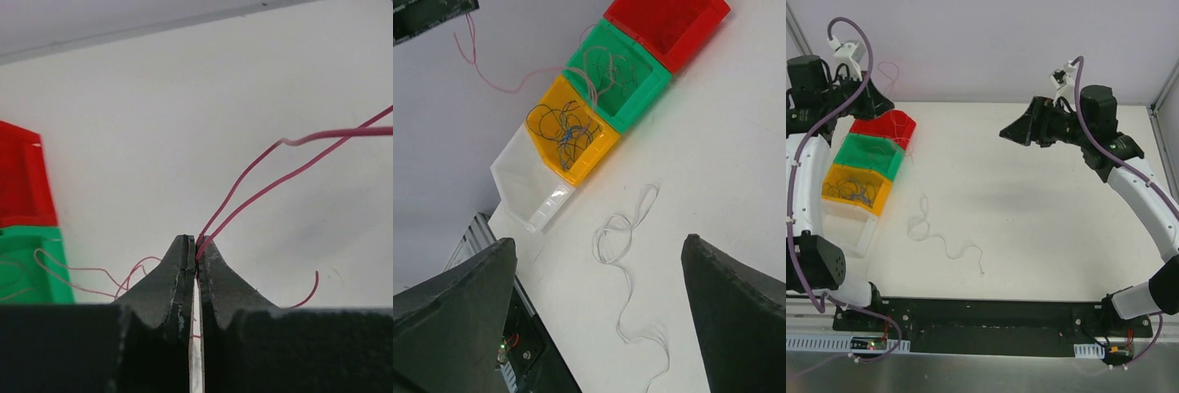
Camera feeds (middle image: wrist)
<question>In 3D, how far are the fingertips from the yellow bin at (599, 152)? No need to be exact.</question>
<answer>about 44 centimeters</answer>
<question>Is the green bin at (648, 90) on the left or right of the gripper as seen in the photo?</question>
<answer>right</answer>
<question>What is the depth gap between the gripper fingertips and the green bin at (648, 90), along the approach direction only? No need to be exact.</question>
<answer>about 40 centimeters</answer>
